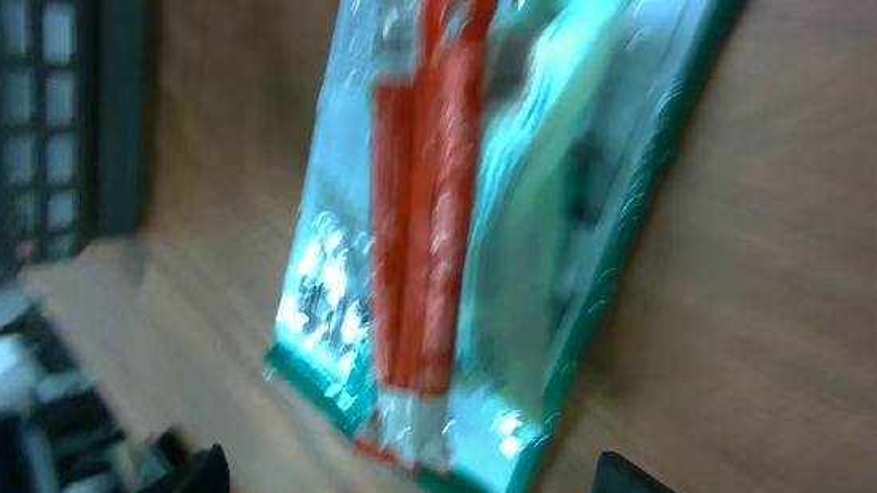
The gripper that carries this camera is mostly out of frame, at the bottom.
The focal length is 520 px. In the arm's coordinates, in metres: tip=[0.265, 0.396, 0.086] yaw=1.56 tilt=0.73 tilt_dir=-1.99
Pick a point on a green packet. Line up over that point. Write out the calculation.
Green packet: at (675, 32)
Going straight down, the gripper lands at: (599, 358)
Offset right in the image ≈ 0.019 m
Offset up in the image ≈ 0.093 m
Image right, in the arm's axes = (cos(yaw), sin(yaw)) = (cos(1.56), sin(1.56)) = (0.011, 1.000)
Image up, in the arm's axes = (-sin(yaw), cos(yaw)) = (-1.000, 0.011)
Move = offset right · image right + offset up · image up = 0.019 · (0.011, 1.000) + 0.093 · (-1.000, 0.011) = (-0.093, 0.020) m
New position = tip + move = (0.265, 0.396) + (-0.093, 0.020) = (0.172, 0.416) m
Distance to move = √((-0.093)² + 0.020²) = 0.095 m
Lined up already (within 0.02 m)? 0.095 ≥ 0.02, so no
